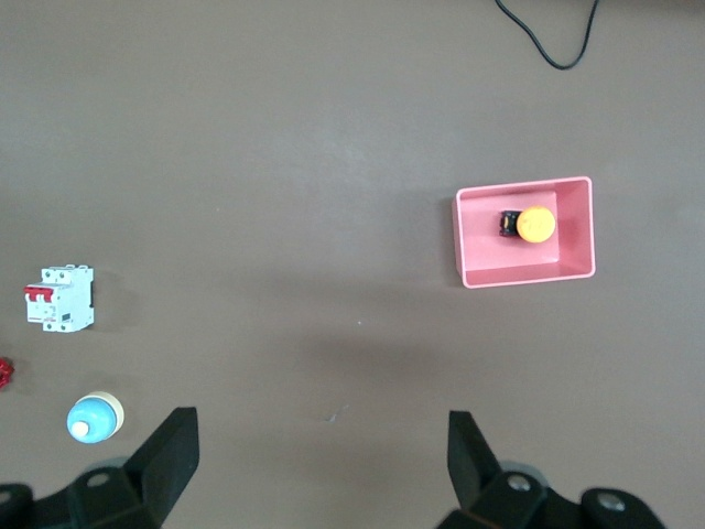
> Which of the pink bin at 490,259 and the yellow button at 537,220 is the camera farther from?
A: the pink bin B: the yellow button
A
> How about the yellow button at 537,220, does it exceed 2 cm across?
A: Yes B: No
A
